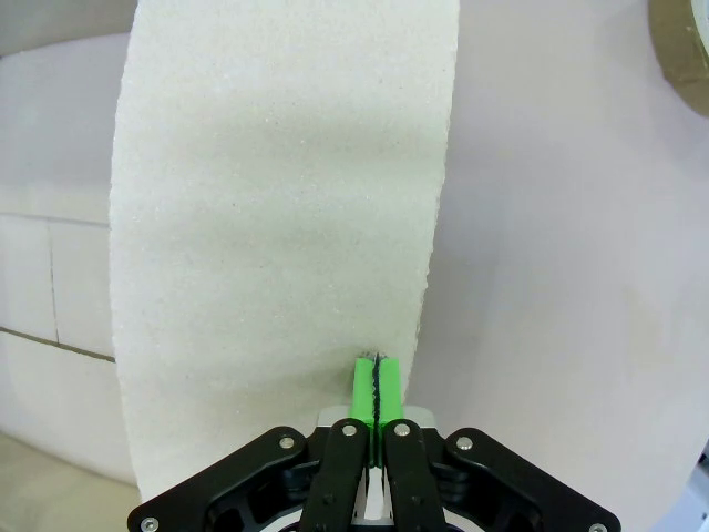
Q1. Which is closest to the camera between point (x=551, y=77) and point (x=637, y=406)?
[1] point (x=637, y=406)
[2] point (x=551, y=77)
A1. [2] point (x=551, y=77)

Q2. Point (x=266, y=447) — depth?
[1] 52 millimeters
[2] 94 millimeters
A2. [2] 94 millimeters

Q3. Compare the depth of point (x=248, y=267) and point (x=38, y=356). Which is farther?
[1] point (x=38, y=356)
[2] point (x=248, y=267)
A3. [1] point (x=38, y=356)

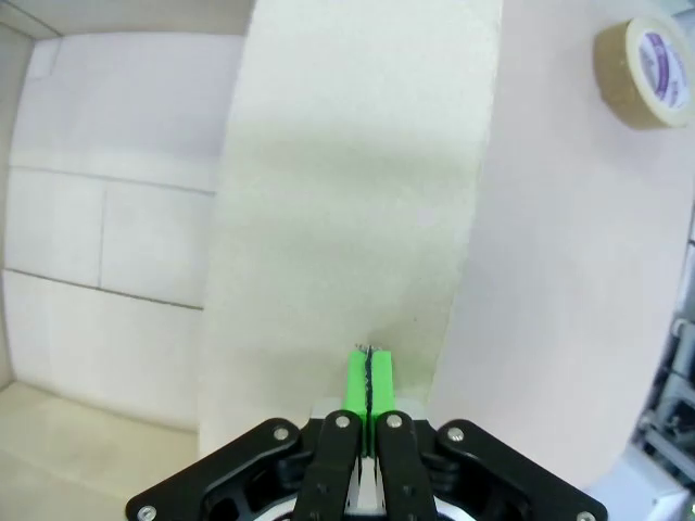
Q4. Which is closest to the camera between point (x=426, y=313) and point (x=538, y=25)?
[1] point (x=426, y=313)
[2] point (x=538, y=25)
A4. [1] point (x=426, y=313)

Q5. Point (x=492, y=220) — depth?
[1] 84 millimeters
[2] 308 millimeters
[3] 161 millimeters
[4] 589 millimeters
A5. [2] 308 millimeters

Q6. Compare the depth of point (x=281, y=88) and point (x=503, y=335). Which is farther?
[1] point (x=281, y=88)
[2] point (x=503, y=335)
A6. [2] point (x=503, y=335)

